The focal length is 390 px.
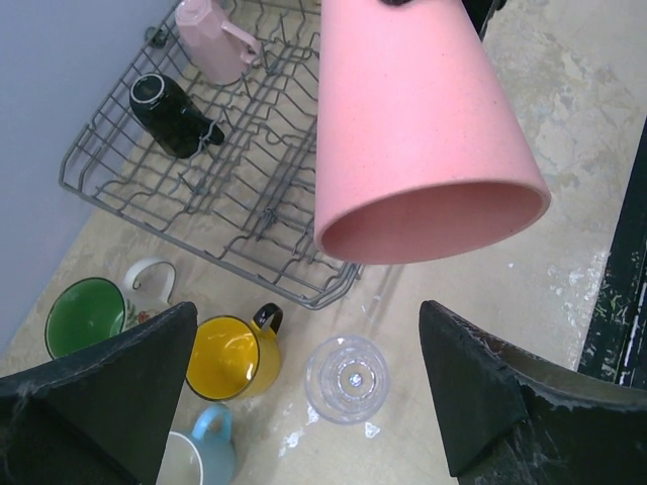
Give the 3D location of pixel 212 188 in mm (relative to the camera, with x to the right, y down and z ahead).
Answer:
(-173, -86, 587)

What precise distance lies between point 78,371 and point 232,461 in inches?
16.26

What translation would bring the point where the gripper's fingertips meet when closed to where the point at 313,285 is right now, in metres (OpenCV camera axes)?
(-0.009, 0.022, 0.320)

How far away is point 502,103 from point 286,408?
1.392ft

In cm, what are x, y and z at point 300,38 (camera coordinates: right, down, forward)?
(-4.7, -34.7, 65.5)

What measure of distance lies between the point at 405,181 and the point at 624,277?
45.7cm

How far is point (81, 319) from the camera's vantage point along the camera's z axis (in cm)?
47.1

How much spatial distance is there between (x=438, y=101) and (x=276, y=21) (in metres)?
0.66

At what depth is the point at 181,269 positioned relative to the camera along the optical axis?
0.56 m

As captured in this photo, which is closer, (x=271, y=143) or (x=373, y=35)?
(x=373, y=35)

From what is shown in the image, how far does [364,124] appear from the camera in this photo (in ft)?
0.43

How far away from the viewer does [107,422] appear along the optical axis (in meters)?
0.09

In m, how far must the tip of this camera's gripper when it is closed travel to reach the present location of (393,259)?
0.06

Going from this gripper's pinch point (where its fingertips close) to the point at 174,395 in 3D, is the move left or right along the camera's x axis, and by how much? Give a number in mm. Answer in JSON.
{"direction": "left", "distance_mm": 42}

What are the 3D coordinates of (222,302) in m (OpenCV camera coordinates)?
(-0.141, 0.076, 0.526)

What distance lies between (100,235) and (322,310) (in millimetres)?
373

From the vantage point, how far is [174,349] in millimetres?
127

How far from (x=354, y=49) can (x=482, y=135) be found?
6.0 cm

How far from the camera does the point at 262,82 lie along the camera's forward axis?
25.09 inches

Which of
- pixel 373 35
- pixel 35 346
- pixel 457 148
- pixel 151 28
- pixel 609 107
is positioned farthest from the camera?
pixel 151 28

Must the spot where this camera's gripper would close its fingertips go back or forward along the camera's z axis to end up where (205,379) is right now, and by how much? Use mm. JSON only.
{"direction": "forward", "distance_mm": 287}

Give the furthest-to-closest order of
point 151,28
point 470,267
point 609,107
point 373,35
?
point 151,28
point 609,107
point 470,267
point 373,35

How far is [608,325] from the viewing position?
0.43 meters

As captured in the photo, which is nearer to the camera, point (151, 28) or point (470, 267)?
point (470, 267)

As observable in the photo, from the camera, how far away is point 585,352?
426 millimetres

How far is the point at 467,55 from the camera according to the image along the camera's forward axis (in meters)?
0.14
